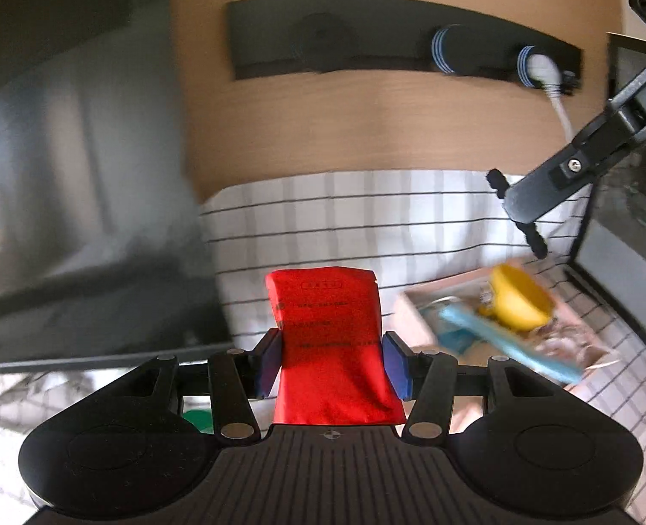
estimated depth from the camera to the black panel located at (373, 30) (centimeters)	24.6
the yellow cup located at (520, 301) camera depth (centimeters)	30.3
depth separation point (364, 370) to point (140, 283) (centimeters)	8.3
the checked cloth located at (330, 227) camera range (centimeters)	36.9
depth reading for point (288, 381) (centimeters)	13.0
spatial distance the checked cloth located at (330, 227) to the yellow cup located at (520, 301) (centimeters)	23.3
